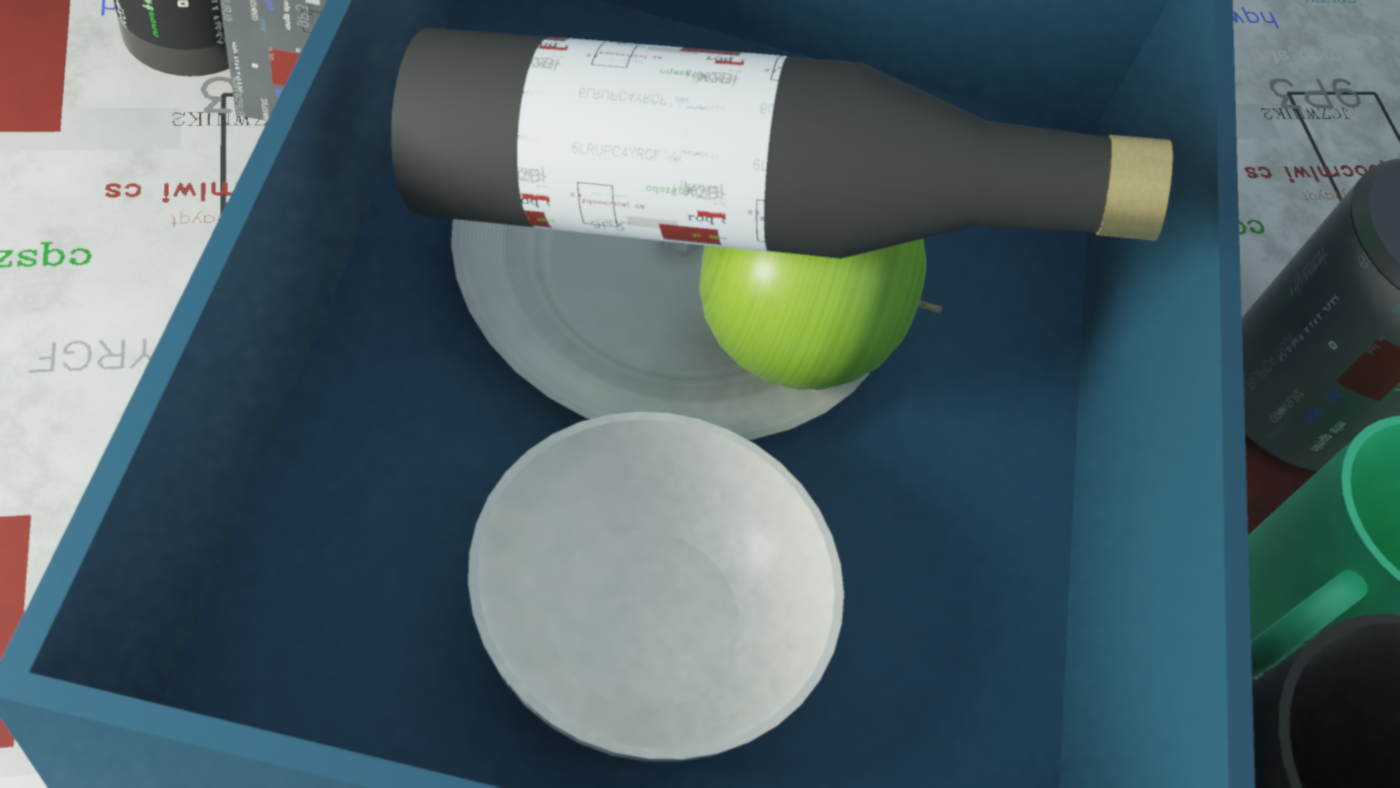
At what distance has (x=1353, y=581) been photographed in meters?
0.46

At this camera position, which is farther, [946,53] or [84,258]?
[946,53]

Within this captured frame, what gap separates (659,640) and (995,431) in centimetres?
16.1

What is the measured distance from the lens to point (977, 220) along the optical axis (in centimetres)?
43.7

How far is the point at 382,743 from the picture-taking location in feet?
1.48

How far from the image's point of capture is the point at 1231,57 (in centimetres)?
51.5

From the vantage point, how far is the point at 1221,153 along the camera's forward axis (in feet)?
1.60

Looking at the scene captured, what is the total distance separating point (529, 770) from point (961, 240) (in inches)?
11.25

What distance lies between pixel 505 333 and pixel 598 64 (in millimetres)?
122

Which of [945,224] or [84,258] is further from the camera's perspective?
[84,258]

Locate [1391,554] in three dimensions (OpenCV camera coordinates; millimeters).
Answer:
(259, 60, 544)

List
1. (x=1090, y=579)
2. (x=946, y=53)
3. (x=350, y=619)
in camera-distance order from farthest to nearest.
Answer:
(x=946, y=53), (x=1090, y=579), (x=350, y=619)

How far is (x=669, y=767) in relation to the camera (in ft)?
1.52

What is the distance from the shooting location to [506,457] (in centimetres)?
51.2

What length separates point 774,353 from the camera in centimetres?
49.0

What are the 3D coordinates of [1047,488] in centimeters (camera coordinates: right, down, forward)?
(13.1, 3.6, 54.5)

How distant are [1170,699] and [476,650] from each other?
0.706 feet
